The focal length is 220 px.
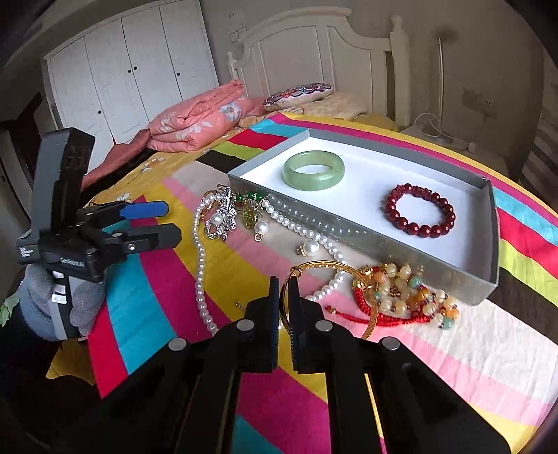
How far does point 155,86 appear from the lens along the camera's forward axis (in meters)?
1.48

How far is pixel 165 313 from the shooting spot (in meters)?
0.16

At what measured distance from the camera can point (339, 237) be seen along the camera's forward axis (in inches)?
7.11

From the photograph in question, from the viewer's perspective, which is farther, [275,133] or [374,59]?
[374,59]

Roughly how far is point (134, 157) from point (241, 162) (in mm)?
1177

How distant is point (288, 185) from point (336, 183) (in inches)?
2.29

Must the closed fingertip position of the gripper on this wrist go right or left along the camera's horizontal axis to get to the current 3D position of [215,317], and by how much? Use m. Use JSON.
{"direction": "left", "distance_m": 0.052}

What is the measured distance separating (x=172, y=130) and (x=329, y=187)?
3.615ft

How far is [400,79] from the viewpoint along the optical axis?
2.253 feet

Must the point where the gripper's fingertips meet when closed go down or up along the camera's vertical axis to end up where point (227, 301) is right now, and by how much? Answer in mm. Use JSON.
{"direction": "down", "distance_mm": 20}

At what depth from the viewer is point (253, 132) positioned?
0.47 meters

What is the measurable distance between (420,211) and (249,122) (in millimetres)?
1071

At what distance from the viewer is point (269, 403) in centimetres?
10.1

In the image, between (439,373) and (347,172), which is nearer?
(439,373)

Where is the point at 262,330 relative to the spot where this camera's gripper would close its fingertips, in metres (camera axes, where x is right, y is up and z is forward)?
(-0.008, -0.003, -0.051)

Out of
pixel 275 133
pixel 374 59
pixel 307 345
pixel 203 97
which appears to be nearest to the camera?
pixel 307 345

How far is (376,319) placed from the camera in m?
0.12

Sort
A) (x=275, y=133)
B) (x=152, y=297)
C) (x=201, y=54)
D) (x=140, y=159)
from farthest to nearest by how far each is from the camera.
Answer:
(x=201, y=54), (x=140, y=159), (x=275, y=133), (x=152, y=297)

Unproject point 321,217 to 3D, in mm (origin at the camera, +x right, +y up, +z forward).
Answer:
(35, 12, 180)

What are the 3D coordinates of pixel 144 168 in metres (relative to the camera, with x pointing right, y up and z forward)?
(-0.770, 0.354, 1.003)

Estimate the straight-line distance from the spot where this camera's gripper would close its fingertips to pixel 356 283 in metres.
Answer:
0.06

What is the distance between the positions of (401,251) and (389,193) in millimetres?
106

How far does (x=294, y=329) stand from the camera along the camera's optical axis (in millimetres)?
79

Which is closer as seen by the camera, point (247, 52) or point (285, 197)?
point (285, 197)

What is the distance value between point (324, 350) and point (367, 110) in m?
1.17

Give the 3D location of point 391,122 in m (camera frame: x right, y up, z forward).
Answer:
(0.518, 0.508, 0.821)

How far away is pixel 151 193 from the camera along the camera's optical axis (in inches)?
13.43
